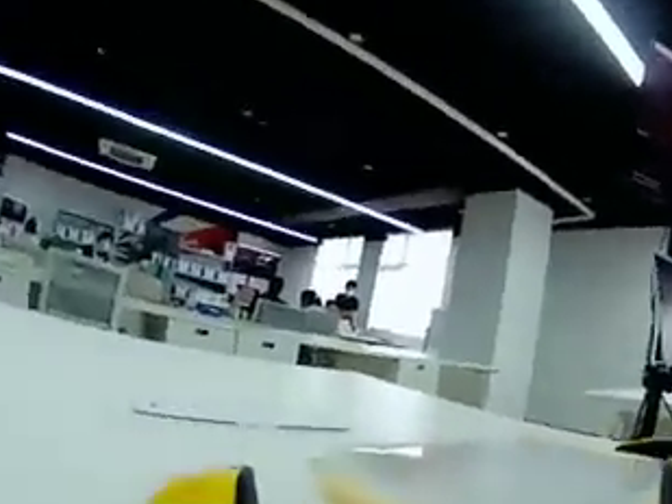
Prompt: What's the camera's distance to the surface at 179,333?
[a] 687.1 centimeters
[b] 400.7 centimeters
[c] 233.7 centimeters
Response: c

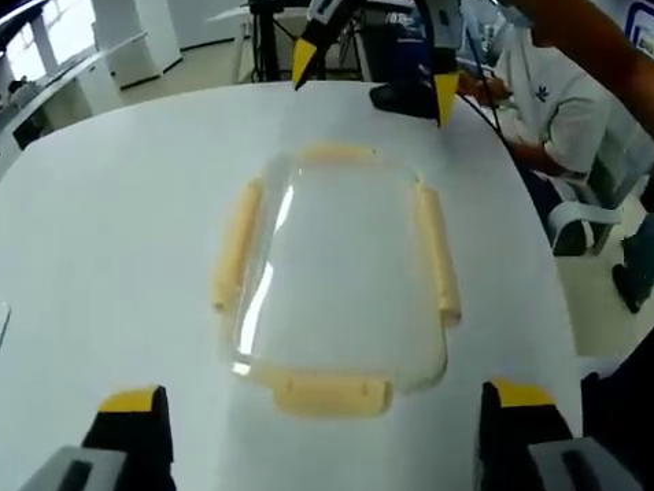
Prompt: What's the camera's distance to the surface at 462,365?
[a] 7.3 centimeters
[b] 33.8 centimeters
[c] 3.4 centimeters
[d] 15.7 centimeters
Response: d

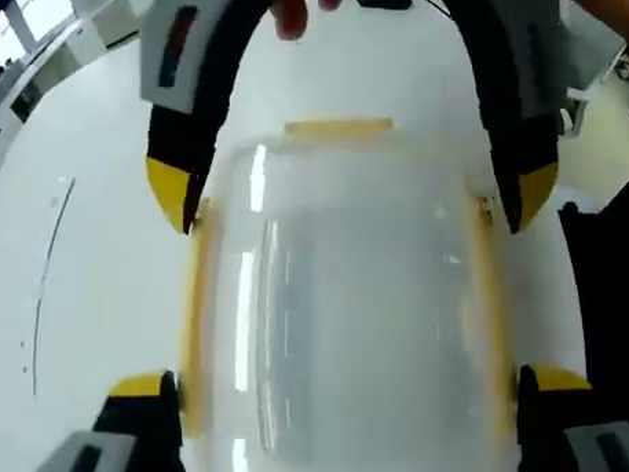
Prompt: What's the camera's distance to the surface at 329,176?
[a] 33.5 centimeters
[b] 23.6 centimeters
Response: b

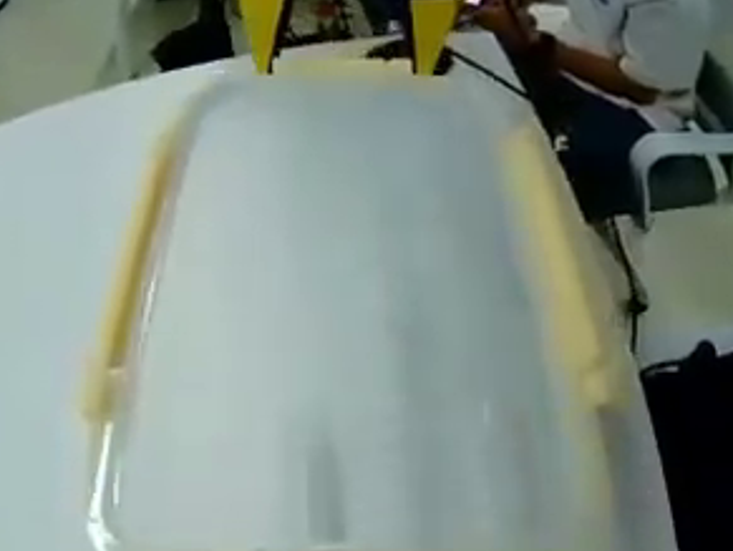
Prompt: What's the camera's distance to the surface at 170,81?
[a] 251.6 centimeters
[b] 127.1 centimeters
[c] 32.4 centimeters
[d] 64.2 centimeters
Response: d

